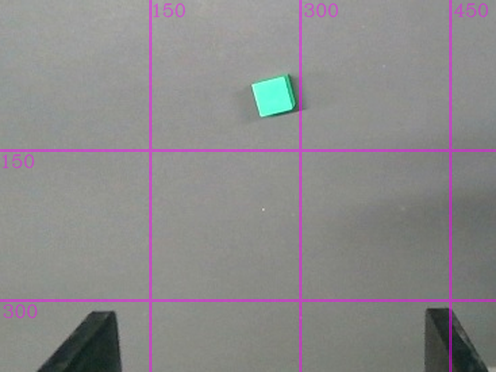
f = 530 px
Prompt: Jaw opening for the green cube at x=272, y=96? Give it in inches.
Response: Maybe 1.8 inches.

